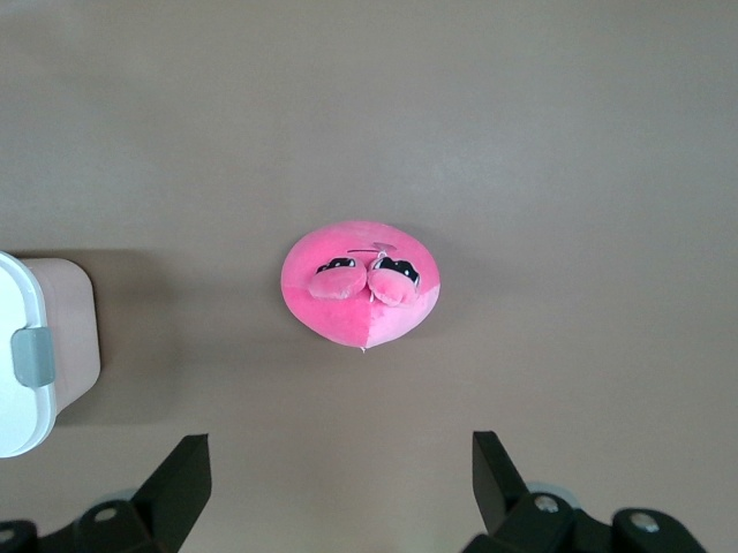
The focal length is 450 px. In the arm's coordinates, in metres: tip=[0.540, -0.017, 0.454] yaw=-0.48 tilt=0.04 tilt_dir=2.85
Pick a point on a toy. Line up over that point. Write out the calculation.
Toy: pixel (360, 279)
Where the gripper would land: (370, 299)
Error right in the picture ≈ -0.009 m
Error up in the picture ≈ 0.026 m
Picture right, in the arm's axes = (cos(yaw), sin(yaw)) = (cos(-0.48), sin(-0.48)) = (0.887, -0.462)
Picture up, in the arm's axes = (-sin(yaw), cos(yaw)) = (0.462, 0.887)
Move = error right × picture right + error up × picture up = -0.009 × (0.887, -0.462) + 0.026 × (0.462, 0.887) = (0.004, 0.027) m
Target = tip + move = (0.540, -0.017) + (0.004, 0.027) = (0.544, 0.010) m
Distance to move = √(0.004² + 0.027²) = 0.027 m
Lined up before the move (within 0.02 m)? 0.027 ≥ 0.02, so no
